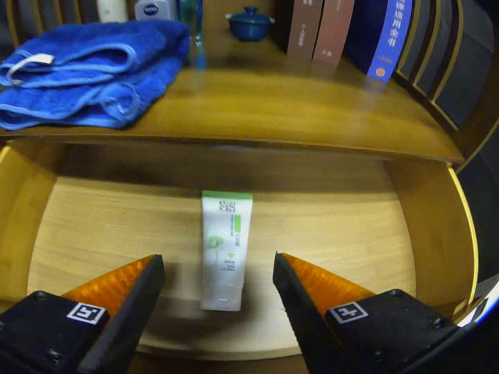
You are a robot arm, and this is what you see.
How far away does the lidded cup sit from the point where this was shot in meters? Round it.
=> The z-distance from the camera to the lidded cup is 0.25 m.
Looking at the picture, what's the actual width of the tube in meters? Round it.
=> The real-world width of the tube is close to 0.04 m.
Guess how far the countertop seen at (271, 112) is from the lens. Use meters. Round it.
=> The z-distance from the camera to the countertop is 0.17 m.
